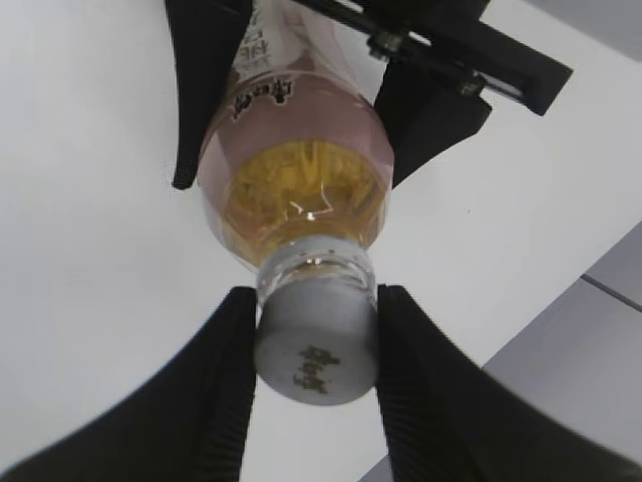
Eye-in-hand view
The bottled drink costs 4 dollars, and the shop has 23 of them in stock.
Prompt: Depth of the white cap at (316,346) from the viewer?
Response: 10.5 cm

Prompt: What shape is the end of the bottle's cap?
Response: The end of the cap is round.

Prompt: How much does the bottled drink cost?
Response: The bottled drink costs 4 dollars.

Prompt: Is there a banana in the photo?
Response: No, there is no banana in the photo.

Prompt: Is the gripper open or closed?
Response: Open, around the bottle.

